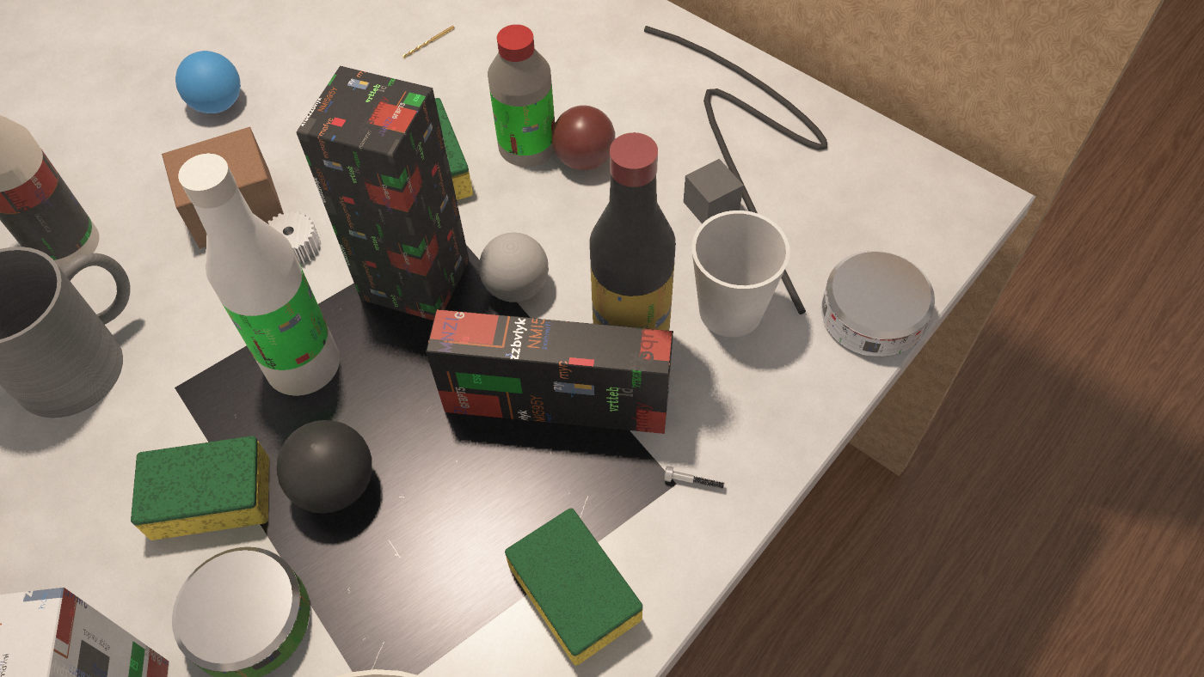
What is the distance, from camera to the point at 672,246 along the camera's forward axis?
0.707 metres

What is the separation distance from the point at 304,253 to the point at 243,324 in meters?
0.159

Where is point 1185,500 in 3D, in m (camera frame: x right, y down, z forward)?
(0.802, 0.223, 1.416)

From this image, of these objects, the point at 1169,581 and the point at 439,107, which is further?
the point at 1169,581

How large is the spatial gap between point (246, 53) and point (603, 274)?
526mm

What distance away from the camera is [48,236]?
2.776 feet

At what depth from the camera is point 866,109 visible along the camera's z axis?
96.6 cm

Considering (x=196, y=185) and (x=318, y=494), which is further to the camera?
(x=318, y=494)

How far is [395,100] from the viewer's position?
0.702 metres

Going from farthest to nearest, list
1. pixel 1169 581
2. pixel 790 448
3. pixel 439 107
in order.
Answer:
1. pixel 1169 581
2. pixel 439 107
3. pixel 790 448

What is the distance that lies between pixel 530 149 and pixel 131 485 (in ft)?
1.401

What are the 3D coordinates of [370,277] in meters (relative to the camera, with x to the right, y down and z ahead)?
(-0.185, -0.049, 0.821)

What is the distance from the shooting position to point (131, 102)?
98.6 centimetres

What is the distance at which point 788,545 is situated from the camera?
1391 mm

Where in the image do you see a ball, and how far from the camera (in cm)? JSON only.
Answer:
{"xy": [583, 137], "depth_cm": 88.6}

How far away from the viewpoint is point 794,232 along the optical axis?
0.890 m

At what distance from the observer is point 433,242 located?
78.9cm

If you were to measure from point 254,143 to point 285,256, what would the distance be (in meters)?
0.222
